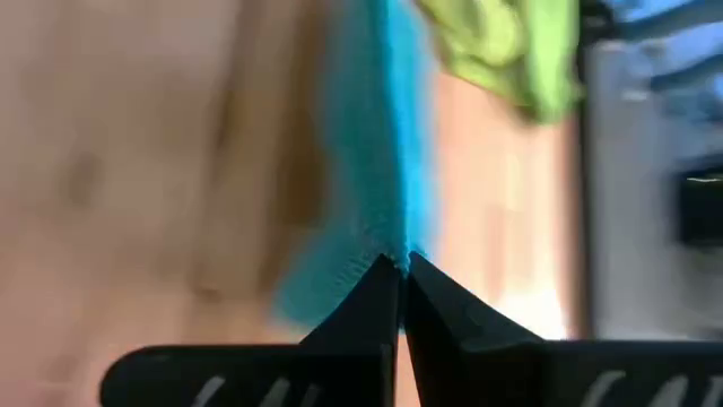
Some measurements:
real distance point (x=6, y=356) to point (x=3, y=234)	6.4 cm
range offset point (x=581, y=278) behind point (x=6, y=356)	23.3 cm
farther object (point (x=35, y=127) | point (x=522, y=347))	Point (x=35, y=127)
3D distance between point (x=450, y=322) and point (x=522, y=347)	2.6 cm
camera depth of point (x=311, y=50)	30.4 cm
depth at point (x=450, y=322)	6.4 cm
